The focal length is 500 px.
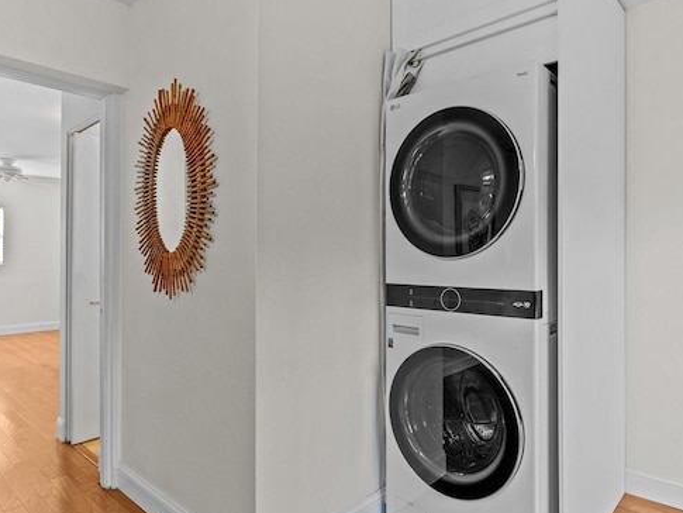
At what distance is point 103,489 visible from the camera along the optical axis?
257cm

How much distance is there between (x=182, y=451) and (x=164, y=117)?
139 cm

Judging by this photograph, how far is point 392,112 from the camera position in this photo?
2.07 metres

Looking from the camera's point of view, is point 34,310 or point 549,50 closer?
point 549,50

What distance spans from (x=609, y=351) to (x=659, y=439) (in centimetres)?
59

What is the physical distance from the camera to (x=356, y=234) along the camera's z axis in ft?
6.83

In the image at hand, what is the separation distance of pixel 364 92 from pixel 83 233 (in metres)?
2.13

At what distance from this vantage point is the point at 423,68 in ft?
6.97

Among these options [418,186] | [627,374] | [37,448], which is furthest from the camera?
[37,448]

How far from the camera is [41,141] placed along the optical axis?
212 inches

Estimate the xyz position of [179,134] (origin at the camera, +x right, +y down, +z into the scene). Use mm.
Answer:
(-659, -500, 2118)

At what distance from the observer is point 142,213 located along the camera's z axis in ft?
7.74

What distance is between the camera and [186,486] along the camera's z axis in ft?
6.80

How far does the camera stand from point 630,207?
92.5 inches

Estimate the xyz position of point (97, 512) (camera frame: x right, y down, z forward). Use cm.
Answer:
(-109, 115, 236)

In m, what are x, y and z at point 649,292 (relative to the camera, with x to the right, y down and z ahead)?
(1.47, 0.17, 2.30)

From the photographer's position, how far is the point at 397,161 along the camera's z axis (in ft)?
6.68

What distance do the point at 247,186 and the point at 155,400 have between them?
3.68 ft

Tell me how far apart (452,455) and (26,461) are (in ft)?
8.00

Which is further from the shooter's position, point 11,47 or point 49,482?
point 49,482

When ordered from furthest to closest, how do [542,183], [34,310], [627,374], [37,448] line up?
[34,310] → [37,448] → [627,374] → [542,183]

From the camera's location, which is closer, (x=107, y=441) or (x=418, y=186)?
(x=418, y=186)

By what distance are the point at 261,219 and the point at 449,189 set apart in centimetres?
71
